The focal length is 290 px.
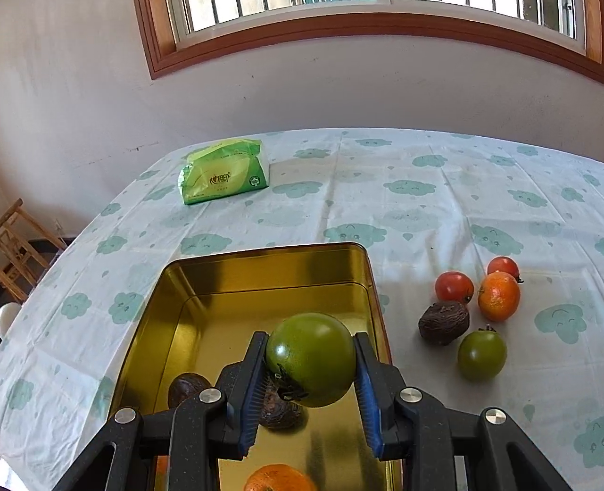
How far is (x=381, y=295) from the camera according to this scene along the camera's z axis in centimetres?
24.4

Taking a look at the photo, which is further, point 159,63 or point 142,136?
point 142,136

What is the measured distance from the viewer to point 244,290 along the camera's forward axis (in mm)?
265

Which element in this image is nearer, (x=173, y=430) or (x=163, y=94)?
(x=173, y=430)

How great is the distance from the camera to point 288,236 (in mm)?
328

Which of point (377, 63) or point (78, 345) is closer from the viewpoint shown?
point (78, 345)

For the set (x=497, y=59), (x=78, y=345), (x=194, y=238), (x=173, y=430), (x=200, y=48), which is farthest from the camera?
(x=200, y=48)

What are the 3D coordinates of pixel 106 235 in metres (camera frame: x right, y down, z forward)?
(-0.335, -0.024, 0.416)

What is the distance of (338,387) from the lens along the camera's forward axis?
0.300 feet

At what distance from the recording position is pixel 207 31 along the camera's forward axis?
2.484 ft

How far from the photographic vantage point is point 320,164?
46.4cm

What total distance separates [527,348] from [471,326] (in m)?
0.06

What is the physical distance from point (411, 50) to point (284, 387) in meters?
0.83

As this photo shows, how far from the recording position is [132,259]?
345 mm

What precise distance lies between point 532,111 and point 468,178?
56.3cm

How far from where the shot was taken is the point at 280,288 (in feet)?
0.87

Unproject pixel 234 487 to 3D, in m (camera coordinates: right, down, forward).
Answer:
(-0.046, 0.154, 0.135)

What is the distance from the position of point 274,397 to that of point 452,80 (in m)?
0.84

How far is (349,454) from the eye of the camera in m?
0.15

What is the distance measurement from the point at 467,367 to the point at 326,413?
0.337 feet

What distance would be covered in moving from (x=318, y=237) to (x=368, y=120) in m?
0.60

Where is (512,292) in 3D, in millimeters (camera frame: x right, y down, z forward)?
(164, 34, 181)

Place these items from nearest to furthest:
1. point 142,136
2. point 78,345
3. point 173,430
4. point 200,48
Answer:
point 173,430
point 78,345
point 200,48
point 142,136
